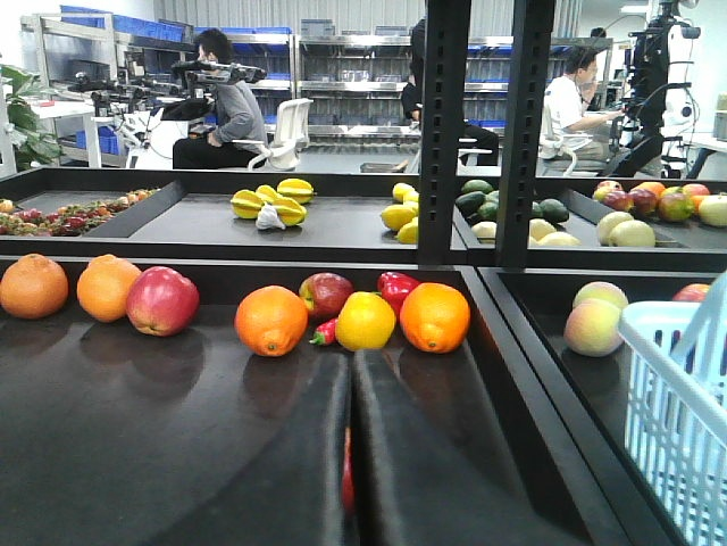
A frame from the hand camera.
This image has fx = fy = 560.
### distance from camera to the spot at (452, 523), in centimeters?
The depth is 6.0 centimeters.

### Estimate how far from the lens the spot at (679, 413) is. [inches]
That's 17.2 inches.

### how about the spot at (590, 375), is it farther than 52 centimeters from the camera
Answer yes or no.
yes

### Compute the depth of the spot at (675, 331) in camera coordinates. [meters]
0.535 meters or so.

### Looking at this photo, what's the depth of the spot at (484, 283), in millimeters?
839 millimeters or so.

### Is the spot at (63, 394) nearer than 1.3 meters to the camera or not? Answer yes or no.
yes

